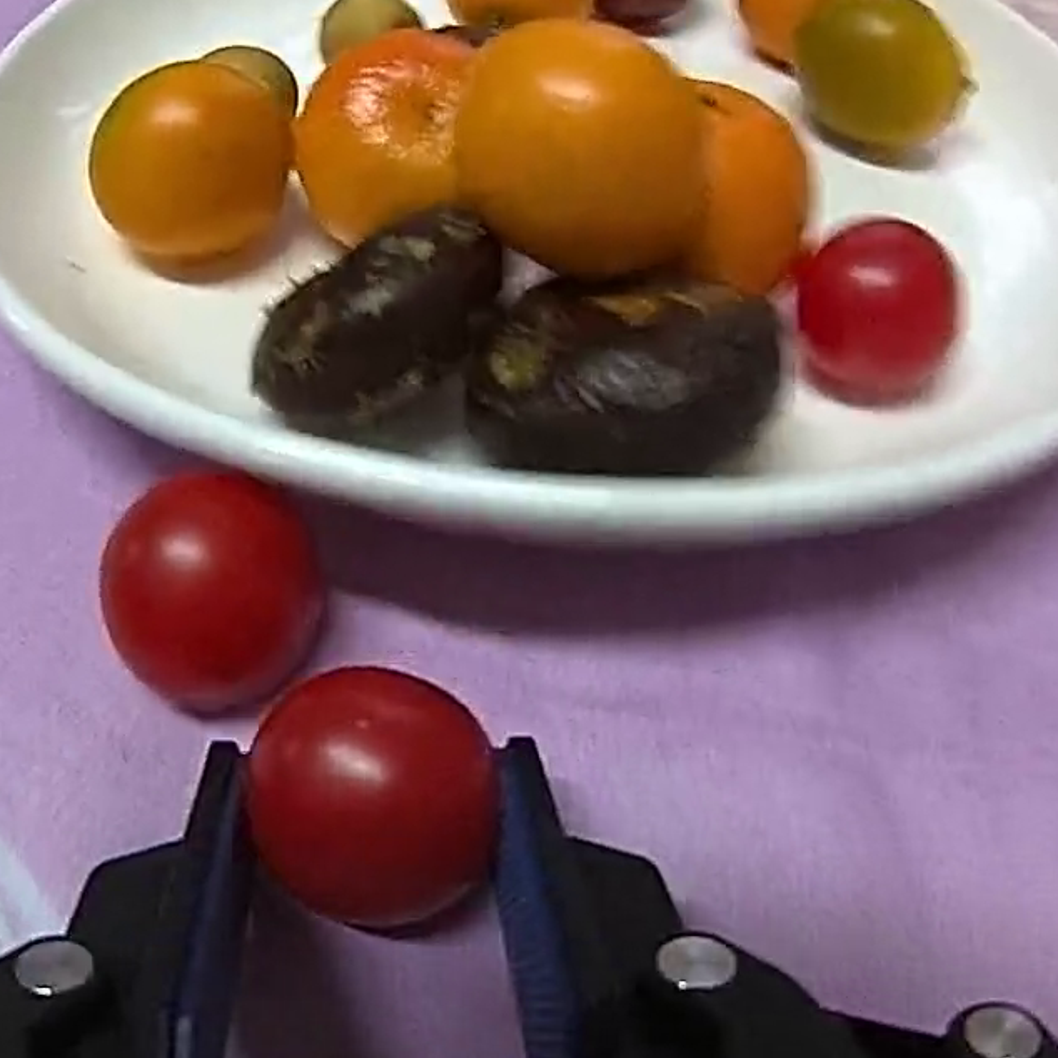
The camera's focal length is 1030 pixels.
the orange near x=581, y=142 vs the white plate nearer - the orange
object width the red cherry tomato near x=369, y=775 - 2.8 centimeters
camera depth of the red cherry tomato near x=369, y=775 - 10.4 centimeters
